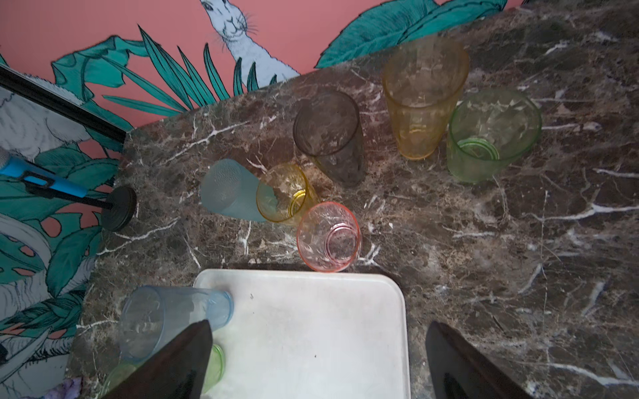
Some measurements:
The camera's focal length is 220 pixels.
So how far away from us is the tray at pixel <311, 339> in this picture?
A. 16.8 cm
B. 4.0 cm
C. 8.2 cm
D. 34.2 cm
D.
So how far away from us is the frosted teal tumbler at pixel <229, 185> in this picture?
A. 7.5 cm
B. 33.0 cm
C. 15.7 cm
D. 3.6 cm
B.
In the end effector frame, what up/down move lines me up with the tray?
A. 23.6 cm down
B. 23.6 cm up
A.
Which direction and how far sideways to align the fingertips with the tray?
0.9 cm left
The frosted teal tumbler at pixel <229, 185>: left or right of the hand?
A. left
B. right
A.
